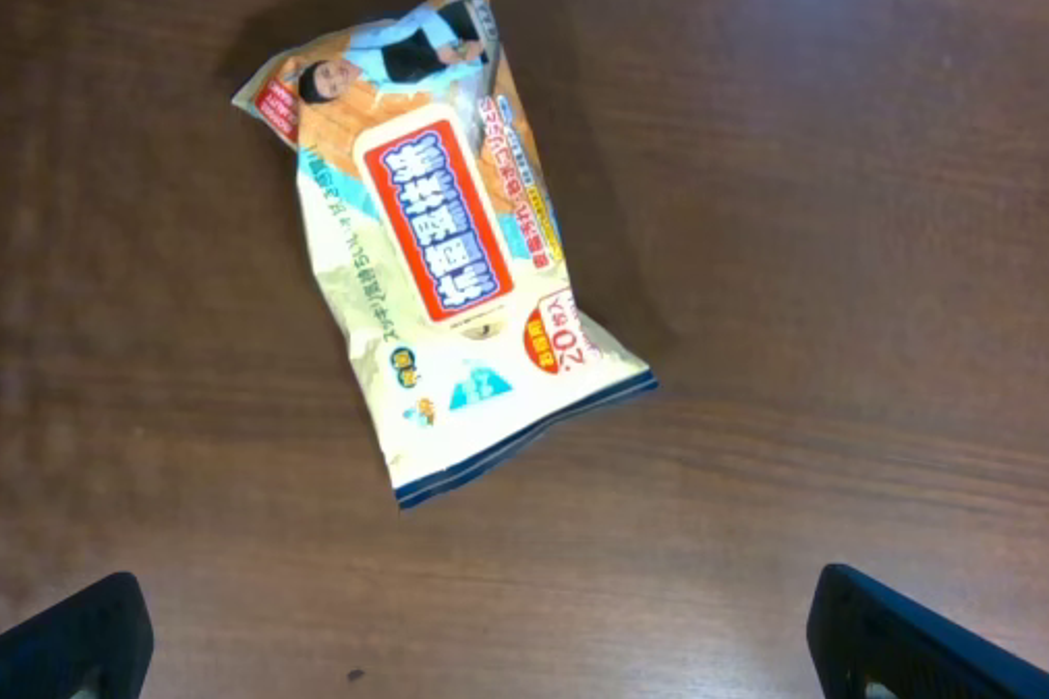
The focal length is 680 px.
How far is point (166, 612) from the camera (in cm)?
33.2
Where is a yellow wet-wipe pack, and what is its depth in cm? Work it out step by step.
Pixel: (479, 357)
Opposite edges: (346, 31), (526, 440)
Apparent size = √((526 − 346)² + (440 − 31)²) = 447 px
Actual size ≈ 20.2 cm
Depth = focal length × actual size / apparent size = 680 × 20.2 / 447 = 30.7 cm
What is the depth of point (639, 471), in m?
0.354
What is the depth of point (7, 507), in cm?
32.6
